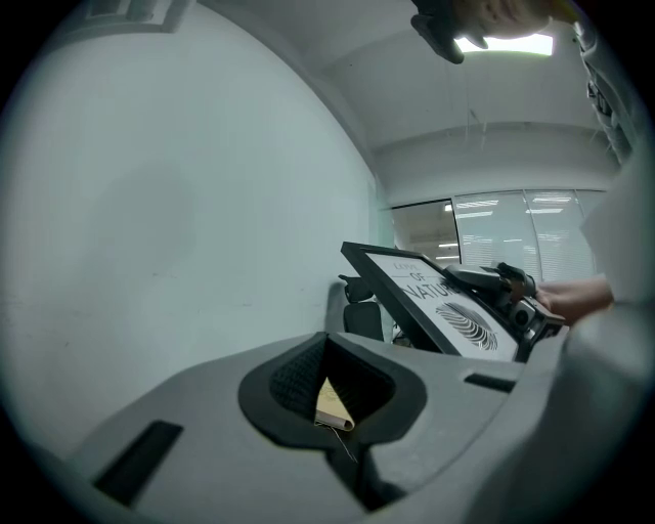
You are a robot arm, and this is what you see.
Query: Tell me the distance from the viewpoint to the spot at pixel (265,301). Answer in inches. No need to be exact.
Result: 22 inches
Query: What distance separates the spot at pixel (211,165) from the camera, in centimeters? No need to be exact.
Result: 38 centimeters
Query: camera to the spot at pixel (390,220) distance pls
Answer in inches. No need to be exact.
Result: 81 inches
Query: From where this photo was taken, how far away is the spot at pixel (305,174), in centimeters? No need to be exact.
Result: 76 centimeters
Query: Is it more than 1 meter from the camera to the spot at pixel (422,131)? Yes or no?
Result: Yes
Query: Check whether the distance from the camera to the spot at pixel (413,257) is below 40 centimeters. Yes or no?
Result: Yes
